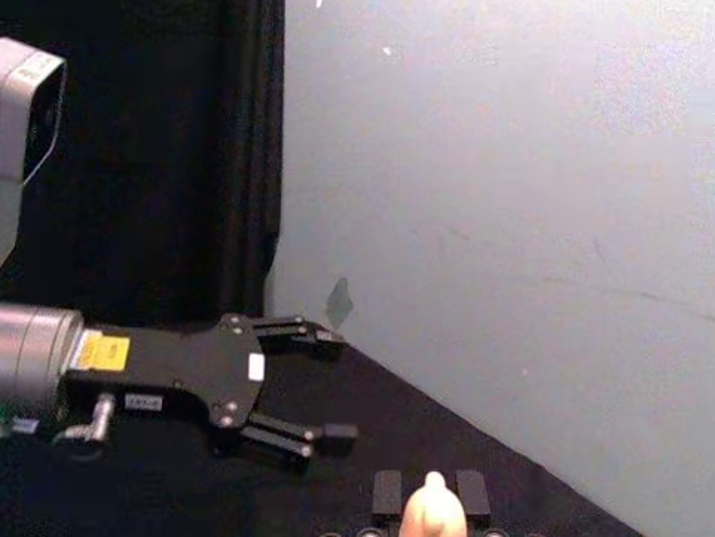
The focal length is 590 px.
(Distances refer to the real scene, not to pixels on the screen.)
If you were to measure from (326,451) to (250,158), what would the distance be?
69.9 cm

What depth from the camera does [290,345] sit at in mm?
367

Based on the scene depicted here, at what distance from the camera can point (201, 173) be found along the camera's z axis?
3.113ft

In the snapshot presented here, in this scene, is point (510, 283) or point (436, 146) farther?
point (436, 146)

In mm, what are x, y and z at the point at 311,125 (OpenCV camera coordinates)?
(-65, -204, 862)

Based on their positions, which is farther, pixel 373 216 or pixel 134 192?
pixel 134 192

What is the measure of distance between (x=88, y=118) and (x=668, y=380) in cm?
80.6

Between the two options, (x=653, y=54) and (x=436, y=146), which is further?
(x=436, y=146)

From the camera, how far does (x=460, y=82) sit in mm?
597

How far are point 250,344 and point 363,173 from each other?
44.6 cm

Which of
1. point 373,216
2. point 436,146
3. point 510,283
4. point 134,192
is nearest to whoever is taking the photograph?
point 510,283

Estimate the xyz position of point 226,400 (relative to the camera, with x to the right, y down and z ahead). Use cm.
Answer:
(-6.6, 6.8, 30.0)

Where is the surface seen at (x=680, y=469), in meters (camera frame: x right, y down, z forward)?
(0.238, 0.148, 0.405)

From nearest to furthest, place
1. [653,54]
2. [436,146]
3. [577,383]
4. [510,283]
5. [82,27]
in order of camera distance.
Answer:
[653,54] → [577,383] → [510,283] → [436,146] → [82,27]

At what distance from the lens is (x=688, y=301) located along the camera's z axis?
400mm

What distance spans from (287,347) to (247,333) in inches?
1.22

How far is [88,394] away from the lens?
300 mm

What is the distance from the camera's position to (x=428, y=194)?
642 millimetres

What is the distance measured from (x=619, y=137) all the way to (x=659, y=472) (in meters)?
0.26

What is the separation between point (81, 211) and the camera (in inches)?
34.63

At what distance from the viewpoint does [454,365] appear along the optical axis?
2.013ft

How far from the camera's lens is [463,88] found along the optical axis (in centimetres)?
59.5

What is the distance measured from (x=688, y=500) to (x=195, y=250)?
786 millimetres
